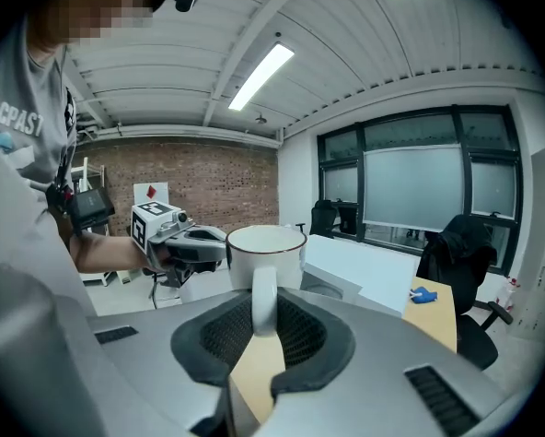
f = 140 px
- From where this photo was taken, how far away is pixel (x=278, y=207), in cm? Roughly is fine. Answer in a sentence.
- In camera coordinates, pixel (x=278, y=207) has a depth of 386 centimeters.
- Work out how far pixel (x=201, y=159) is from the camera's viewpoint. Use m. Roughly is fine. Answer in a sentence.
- Pixel (x=201, y=159) is at a depth of 2.60 meters.
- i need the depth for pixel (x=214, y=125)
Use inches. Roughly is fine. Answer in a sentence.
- The distance from the camera to pixel (x=214, y=125) is 104 inches.
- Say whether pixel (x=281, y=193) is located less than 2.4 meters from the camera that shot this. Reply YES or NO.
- NO
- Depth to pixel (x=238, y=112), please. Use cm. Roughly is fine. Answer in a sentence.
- Pixel (x=238, y=112) has a depth from the camera of 227 centimeters.
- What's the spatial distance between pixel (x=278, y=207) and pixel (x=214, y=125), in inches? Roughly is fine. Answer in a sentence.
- From pixel (x=278, y=207) to pixel (x=214, y=125) it is 102 inches.
